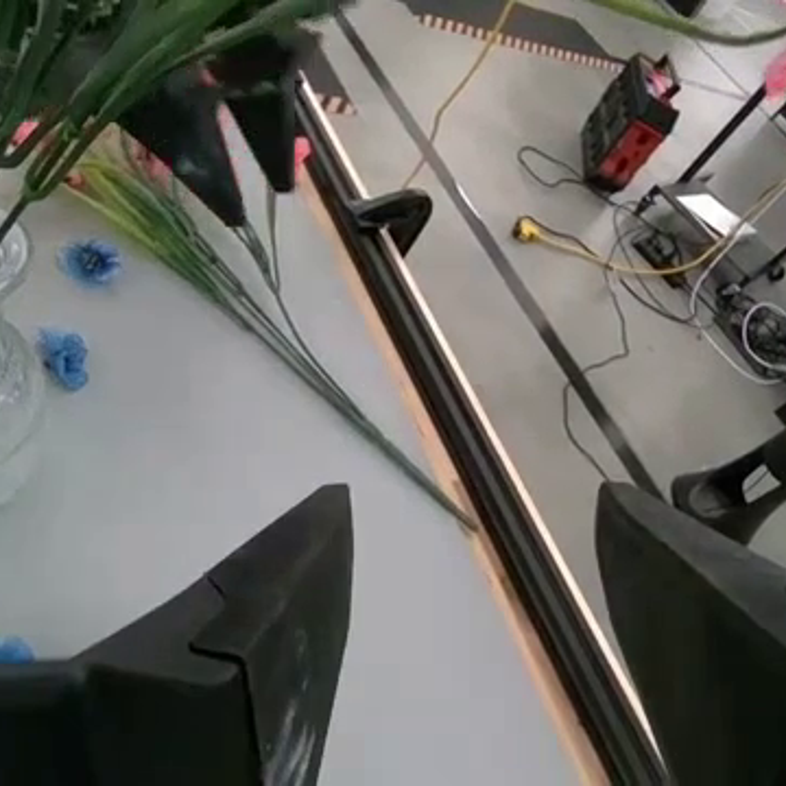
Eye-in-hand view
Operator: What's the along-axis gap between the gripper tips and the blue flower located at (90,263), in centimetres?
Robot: roughly 29.8 centimetres
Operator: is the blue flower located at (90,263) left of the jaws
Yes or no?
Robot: yes
